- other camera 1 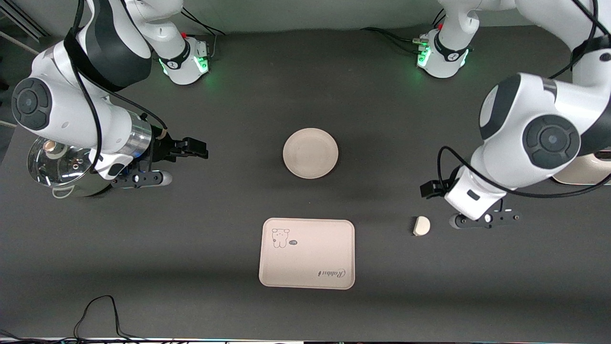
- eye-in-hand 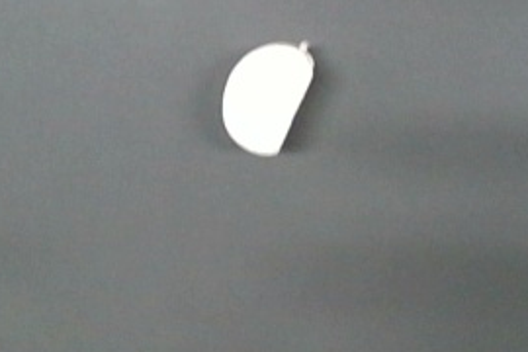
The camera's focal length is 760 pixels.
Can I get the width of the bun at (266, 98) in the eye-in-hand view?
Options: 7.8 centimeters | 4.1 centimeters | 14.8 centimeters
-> 4.1 centimeters
